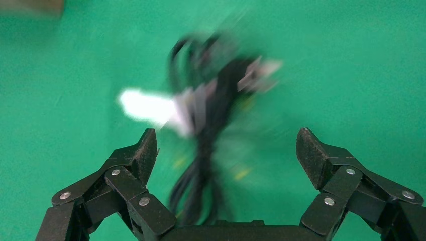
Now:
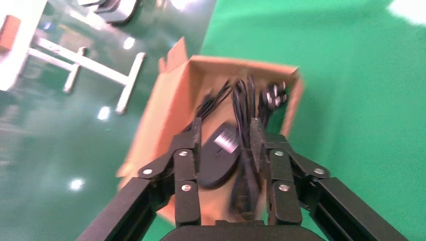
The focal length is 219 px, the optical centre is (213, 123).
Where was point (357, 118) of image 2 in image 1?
out of view
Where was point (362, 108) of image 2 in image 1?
out of view
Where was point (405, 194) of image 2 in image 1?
out of view
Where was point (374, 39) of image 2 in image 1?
out of view
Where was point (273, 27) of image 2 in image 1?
out of view
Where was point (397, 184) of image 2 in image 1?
out of view
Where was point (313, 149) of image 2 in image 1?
out of view
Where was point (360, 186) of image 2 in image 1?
out of view
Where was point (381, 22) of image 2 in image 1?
out of view
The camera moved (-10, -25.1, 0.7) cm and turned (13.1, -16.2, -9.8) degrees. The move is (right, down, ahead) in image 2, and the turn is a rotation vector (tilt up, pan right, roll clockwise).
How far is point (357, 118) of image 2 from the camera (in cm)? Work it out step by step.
Match in image 1: out of view, so can't triangulate
Depth by eye ≈ 26.3 cm
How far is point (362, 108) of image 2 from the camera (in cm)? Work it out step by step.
Match in image 1: out of view, so can't triangulate
Depth by eye ≈ 26.2 cm
